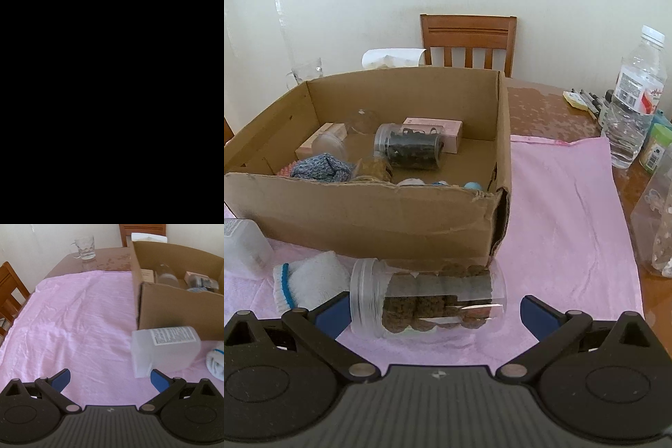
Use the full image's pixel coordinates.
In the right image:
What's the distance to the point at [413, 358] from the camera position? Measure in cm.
17.1

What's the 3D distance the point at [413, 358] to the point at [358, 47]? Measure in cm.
130.5

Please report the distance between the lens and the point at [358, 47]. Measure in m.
0.966

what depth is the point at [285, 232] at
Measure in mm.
214

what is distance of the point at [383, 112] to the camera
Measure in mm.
333

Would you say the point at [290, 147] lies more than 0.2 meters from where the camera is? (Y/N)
Y

